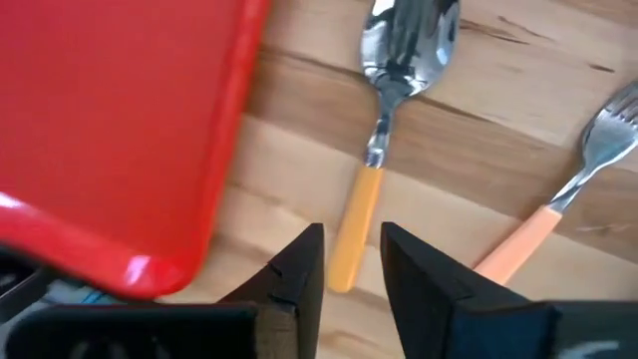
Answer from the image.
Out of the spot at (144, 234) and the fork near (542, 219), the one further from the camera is the spot at (144, 234).
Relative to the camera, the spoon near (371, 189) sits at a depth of 19.5 centimeters.
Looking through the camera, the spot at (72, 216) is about 25.8 centimeters away.
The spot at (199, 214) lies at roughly 21.6 centimeters from the camera.
